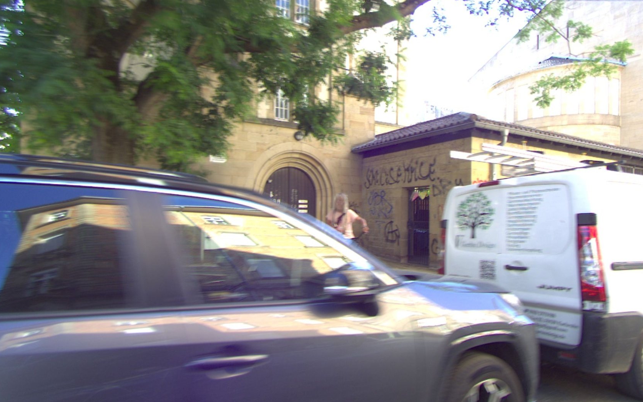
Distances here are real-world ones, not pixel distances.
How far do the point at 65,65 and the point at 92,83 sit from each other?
162 cm

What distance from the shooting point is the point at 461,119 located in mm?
8408

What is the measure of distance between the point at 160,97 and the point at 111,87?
258 cm

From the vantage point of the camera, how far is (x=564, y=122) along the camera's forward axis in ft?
76.0

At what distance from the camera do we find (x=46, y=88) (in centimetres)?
309

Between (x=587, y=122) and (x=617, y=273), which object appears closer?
(x=617, y=273)

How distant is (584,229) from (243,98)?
12.2 ft

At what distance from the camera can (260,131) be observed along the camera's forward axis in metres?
10.9

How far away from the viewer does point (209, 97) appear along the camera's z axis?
16.8 feet

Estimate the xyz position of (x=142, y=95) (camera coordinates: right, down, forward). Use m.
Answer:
(-2.72, -1.54, 5.86)

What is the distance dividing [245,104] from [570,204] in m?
3.62

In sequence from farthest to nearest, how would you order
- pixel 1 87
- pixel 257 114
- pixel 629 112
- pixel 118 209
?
pixel 629 112 > pixel 257 114 > pixel 1 87 > pixel 118 209

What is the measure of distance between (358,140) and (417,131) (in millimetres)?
2675

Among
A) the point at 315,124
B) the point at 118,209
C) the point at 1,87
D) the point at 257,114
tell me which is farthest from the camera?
the point at 257,114

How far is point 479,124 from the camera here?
350 inches

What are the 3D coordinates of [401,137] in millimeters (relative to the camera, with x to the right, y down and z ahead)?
(2249, -1719, 10554)

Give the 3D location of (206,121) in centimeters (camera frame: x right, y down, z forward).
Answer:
(-164, -110, 549)

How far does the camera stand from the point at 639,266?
314 centimetres

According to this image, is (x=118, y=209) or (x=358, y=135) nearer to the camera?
(x=118, y=209)

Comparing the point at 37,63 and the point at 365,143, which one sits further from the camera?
the point at 365,143

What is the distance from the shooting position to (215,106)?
5.20 metres

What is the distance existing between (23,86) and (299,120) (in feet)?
15.0

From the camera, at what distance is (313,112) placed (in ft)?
21.2
